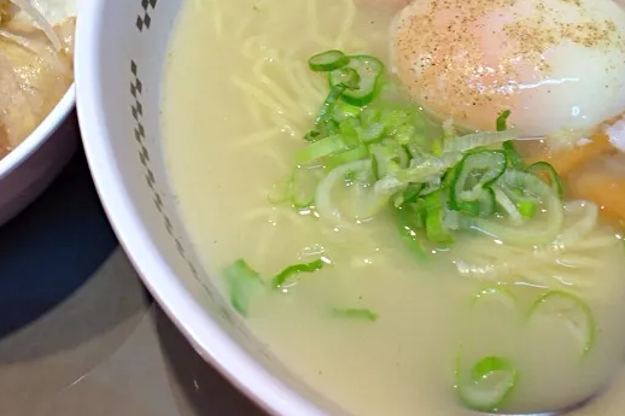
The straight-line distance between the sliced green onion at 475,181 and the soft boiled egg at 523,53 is 1.3 in.
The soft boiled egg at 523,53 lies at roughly 9.8 in from the camera.
